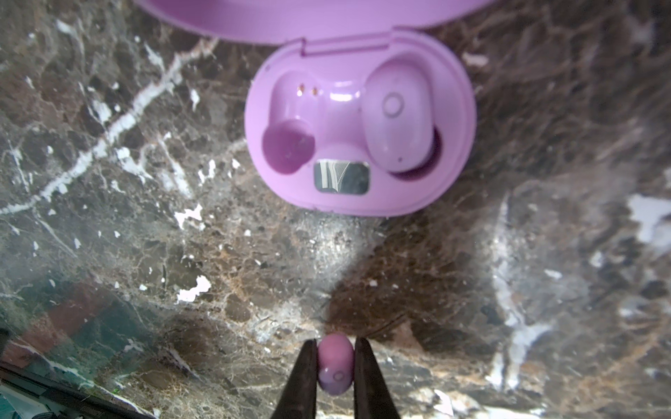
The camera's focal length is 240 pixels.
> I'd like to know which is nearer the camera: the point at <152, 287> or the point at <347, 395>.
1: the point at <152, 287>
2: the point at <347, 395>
2
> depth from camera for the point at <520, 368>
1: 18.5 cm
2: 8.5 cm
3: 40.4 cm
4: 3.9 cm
2
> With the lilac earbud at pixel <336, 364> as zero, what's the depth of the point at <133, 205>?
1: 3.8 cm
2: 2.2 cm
1
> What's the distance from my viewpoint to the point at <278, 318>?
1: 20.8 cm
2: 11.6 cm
2
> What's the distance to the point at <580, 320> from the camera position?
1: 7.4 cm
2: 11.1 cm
1
